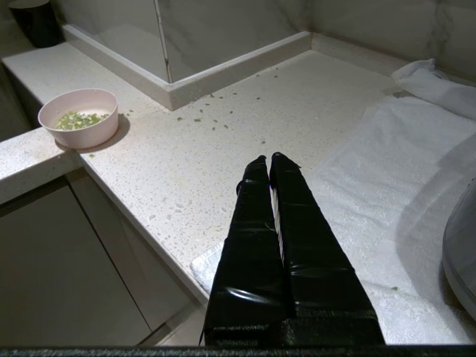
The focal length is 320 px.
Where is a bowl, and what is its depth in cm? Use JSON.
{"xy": [90, 100], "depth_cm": 55.2}
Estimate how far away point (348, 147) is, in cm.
49.7
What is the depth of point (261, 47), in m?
0.690
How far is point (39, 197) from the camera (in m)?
0.522
